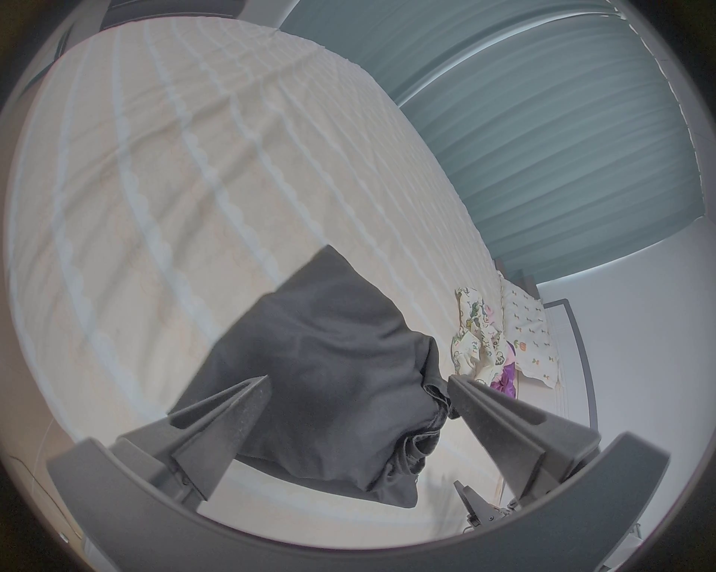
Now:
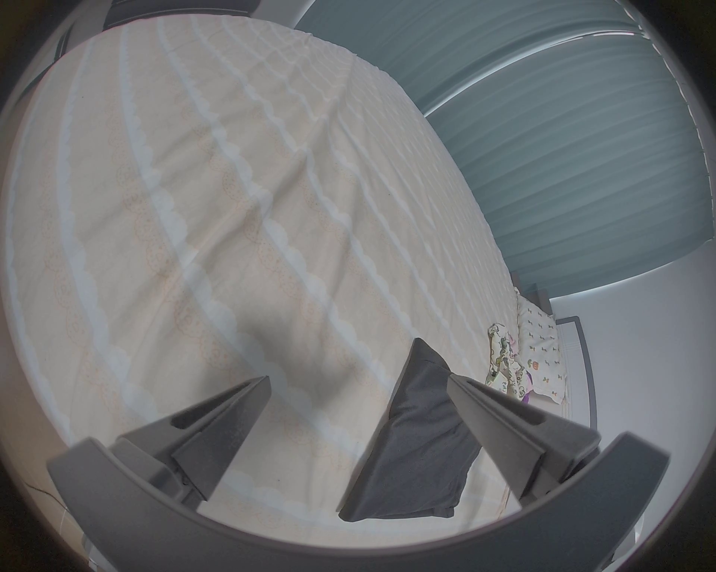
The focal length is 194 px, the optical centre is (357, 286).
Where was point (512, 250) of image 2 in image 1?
[495, 235]
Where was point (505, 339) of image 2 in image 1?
[478, 303]
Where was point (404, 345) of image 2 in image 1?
[309, 250]
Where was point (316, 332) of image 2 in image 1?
[198, 205]
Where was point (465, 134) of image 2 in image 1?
[441, 120]
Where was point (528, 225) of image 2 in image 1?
[509, 208]
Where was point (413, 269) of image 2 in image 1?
[336, 192]
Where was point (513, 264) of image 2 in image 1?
[497, 250]
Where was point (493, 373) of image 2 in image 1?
[463, 334]
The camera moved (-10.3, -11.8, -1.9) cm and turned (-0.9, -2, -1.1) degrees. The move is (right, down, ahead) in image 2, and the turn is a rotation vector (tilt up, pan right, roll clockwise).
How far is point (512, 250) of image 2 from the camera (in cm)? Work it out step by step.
Same point in image 1: (495, 235)
Lens distortion: too large to triangulate
Depth by eye ~ 129.0 cm
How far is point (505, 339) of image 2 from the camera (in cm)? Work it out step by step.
Same point in image 1: (478, 303)
Lens distortion: too large to triangulate
Depth by eye ~ 50.8 cm
